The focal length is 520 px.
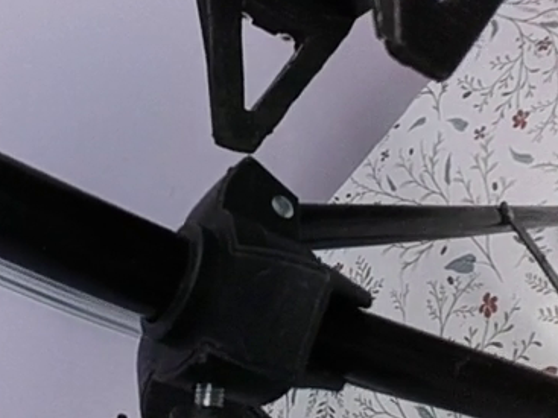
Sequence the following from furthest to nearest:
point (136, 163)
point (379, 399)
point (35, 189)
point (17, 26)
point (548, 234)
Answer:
point (136, 163) > point (17, 26) > point (379, 399) > point (548, 234) > point (35, 189)

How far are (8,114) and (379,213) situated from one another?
53.8 cm

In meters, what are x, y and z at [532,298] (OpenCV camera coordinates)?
(0.188, 0.066, 0.349)

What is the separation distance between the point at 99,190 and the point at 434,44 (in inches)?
23.64

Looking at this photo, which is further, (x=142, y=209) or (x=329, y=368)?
(x=142, y=209)

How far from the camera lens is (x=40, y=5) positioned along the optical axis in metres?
0.481

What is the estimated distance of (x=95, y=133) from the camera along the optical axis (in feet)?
1.924

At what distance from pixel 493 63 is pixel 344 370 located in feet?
1.524

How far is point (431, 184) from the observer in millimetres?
492

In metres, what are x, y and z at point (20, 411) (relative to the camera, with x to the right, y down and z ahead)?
(-0.309, 0.256, 0.551)

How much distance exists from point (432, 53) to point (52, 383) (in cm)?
66.4

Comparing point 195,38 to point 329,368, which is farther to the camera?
point 195,38

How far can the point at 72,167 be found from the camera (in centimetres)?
61.0

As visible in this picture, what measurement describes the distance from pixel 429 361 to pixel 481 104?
1.423 feet

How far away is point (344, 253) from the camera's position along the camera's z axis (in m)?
0.563

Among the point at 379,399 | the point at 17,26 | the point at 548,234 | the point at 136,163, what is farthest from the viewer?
the point at 136,163

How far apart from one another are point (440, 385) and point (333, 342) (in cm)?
2.3

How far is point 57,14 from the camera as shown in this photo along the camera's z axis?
492mm

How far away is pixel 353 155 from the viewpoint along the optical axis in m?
0.654

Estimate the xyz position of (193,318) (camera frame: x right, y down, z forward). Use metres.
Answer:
(-0.015, 0.020, 0.090)

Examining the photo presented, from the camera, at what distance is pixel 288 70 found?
19.2 cm

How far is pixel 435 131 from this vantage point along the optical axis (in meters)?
0.515

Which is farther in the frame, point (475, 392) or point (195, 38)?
point (195, 38)
